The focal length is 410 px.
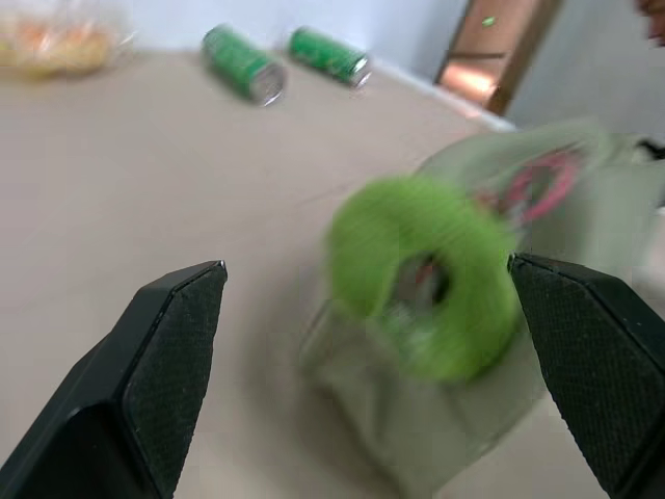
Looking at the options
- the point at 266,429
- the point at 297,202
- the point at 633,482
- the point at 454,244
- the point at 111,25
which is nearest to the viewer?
the point at 633,482

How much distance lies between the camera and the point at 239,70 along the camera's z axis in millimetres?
511

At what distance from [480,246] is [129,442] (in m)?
0.099

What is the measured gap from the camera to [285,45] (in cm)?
74.7

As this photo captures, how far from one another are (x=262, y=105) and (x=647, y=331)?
52.4cm

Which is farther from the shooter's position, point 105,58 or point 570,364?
point 105,58

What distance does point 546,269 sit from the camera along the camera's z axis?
88 millimetres

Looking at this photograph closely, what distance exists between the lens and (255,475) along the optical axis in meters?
0.185

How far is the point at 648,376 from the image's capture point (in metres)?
0.060

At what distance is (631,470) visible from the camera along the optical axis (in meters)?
0.062

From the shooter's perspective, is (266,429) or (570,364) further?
(266,429)

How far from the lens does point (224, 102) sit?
505 mm

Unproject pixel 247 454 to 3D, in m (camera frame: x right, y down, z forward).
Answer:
(-0.042, 0.096, 0.192)

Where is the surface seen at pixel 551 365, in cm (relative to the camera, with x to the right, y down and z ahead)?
(4.4, 2.4, 8.4)

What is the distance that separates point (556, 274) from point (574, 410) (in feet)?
0.085

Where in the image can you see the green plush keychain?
(423, 271)

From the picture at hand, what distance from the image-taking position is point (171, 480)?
6.8 centimetres

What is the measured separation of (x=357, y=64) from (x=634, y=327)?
68.2 centimetres
